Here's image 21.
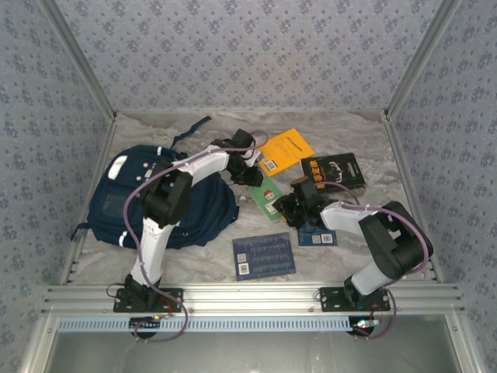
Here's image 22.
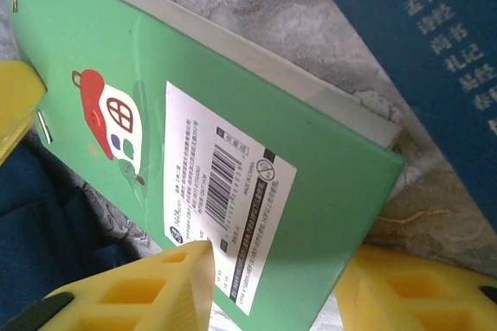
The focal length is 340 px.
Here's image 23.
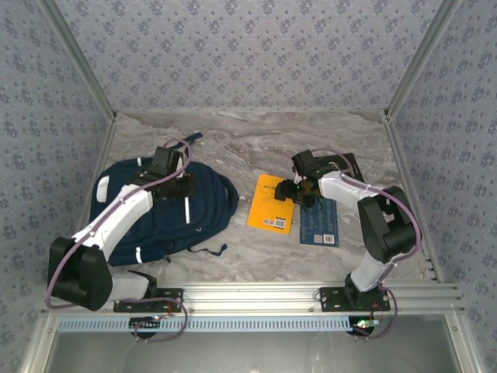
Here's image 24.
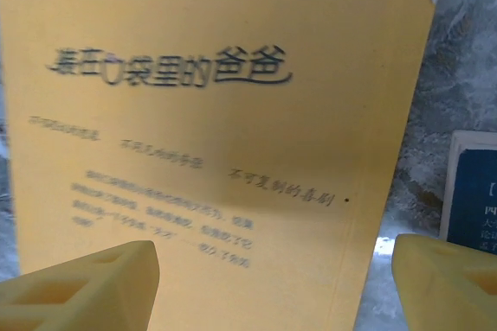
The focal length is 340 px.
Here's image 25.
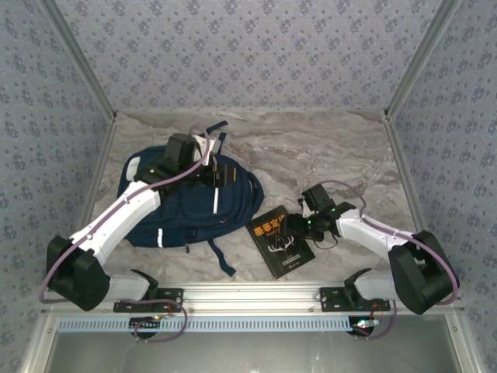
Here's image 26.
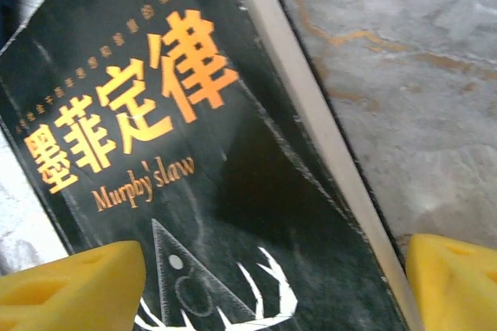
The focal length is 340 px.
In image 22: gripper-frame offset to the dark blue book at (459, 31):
29 mm right, then 63 mm up, then 14 mm back
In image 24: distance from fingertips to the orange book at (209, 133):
45 mm
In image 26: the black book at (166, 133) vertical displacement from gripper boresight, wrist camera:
18 mm up
